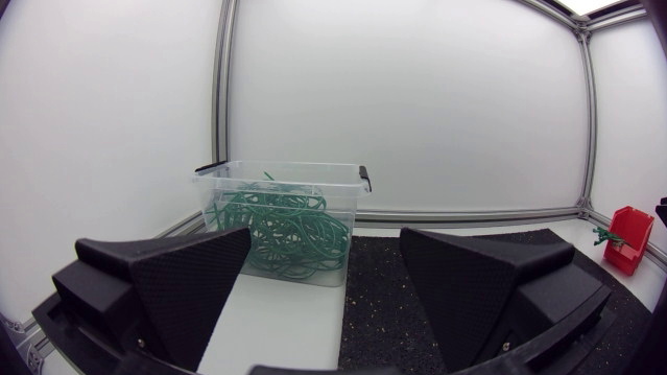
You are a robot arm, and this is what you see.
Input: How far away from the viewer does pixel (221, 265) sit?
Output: 3.1 in
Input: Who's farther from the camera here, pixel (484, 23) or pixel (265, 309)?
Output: pixel (484, 23)
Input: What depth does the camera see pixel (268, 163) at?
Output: 18.8 in
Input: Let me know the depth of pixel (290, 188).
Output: 12.1 in
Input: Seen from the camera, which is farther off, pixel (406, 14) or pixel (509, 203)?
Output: pixel (509, 203)
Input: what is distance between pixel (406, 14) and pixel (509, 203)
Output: 25.7 in
